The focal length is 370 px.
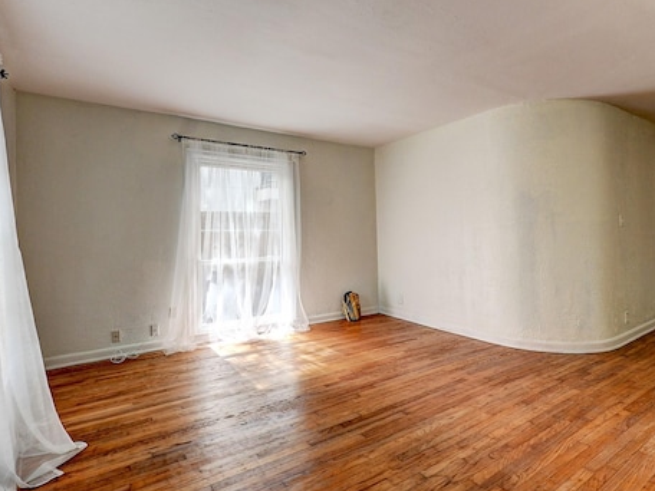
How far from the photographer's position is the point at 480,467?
186 centimetres

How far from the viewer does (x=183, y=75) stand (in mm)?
3020

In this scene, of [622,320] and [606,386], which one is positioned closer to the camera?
[606,386]

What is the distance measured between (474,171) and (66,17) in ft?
12.1

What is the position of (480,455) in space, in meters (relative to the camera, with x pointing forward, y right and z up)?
(1.95, 0.84, -1.13)

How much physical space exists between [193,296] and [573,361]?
3818 millimetres

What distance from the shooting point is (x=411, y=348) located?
384 cm

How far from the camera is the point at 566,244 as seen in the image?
344cm

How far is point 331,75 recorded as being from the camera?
293 centimetres

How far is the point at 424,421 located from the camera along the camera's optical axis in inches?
92.3

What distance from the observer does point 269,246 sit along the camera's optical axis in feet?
15.0

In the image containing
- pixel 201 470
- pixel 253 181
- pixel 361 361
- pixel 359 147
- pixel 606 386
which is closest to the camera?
pixel 201 470

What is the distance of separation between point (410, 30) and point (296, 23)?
707 mm

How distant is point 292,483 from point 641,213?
4511 mm

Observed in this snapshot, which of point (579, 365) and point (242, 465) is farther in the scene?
point (579, 365)

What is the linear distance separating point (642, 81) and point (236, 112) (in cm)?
386

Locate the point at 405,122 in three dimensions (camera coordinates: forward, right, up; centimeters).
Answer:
(420, 95, 146)

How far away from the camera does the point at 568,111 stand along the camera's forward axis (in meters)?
3.39

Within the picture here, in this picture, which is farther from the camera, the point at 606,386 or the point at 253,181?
the point at 253,181

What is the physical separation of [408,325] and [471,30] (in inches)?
140

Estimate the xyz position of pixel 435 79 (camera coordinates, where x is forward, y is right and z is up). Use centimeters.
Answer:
(297, 93, 141)

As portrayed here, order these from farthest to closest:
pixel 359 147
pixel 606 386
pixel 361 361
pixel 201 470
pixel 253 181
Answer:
pixel 359 147 > pixel 253 181 > pixel 361 361 > pixel 606 386 > pixel 201 470

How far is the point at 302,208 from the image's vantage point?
16.2 feet
